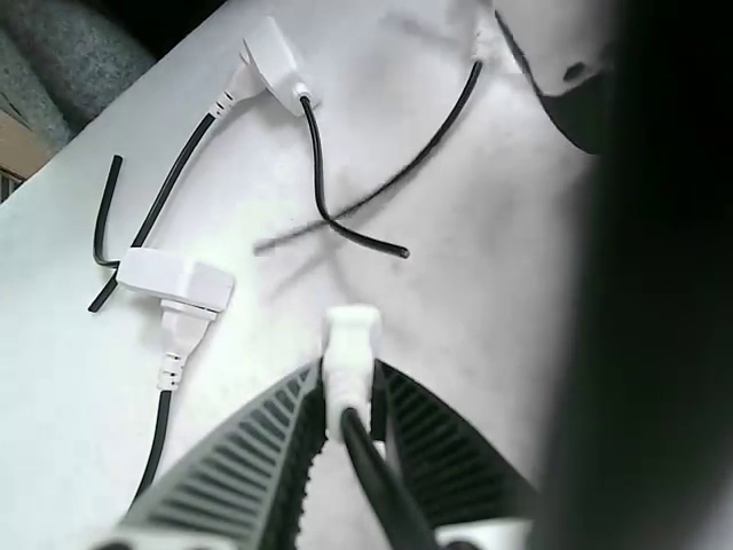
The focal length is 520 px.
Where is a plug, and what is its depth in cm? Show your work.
Position in the image: (349, 335)
Opposite edges: (321, 370), (373, 375)
Size in pixels = sqrt((373 - 321)^2 + (375 - 370)^2) = 52 px
Real size: about 1.2 cm
Depth = focal length * real size / size in pixels = 520 * 1.2 / 52 = 12.0 cm
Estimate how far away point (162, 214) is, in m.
0.27
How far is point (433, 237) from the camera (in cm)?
20.2
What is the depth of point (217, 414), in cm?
21.9
